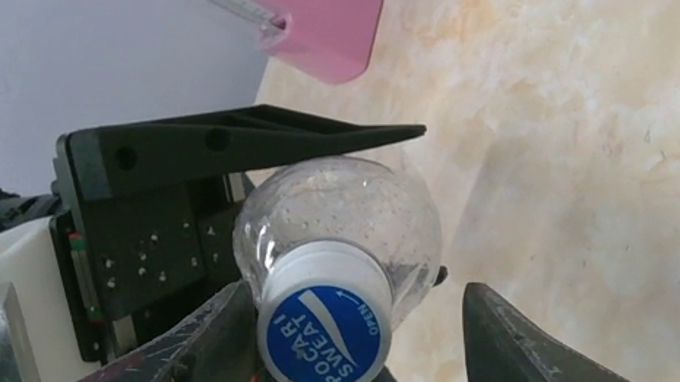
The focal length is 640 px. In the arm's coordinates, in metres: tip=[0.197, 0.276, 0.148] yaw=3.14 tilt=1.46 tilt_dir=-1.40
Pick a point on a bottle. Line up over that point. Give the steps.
Bottle: pixel (338, 223)
Spot straight below the gripper: (359, 293)
Error right in the picture ≈ -0.017 m
Error up in the picture ≈ 0.027 m
Picture right, in the arm's axes = (cos(yaw), sin(yaw)) = (cos(3.14), sin(3.14)) = (-1.000, 0.002)
Picture up, in the arm's axes = (-sin(yaw), cos(yaw)) = (-0.002, -1.000)
Move = error right × picture right + error up × picture up = -0.017 × (-1.000, 0.002) + 0.027 × (-0.002, -1.000) = (0.017, -0.027) m
Target = tip + move = (0.197, 0.276) + (0.017, -0.027) = (0.214, 0.249) m
Distance to move = √(0.017² + (-0.027)²) = 0.032 m
Lined up before the move (within 0.02 m)? 0.032 ≥ 0.02, so no
